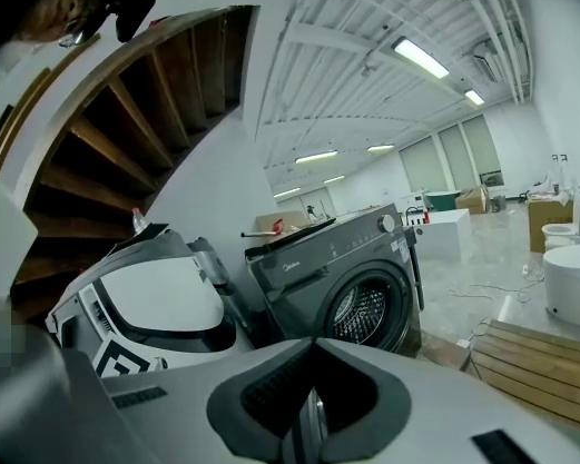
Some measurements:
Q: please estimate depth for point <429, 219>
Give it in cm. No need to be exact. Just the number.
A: 197
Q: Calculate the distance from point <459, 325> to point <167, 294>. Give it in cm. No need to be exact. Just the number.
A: 191
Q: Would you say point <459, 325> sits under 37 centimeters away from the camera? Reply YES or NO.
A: NO
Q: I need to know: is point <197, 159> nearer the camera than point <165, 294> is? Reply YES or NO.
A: NO
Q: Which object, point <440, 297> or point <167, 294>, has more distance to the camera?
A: point <440, 297>
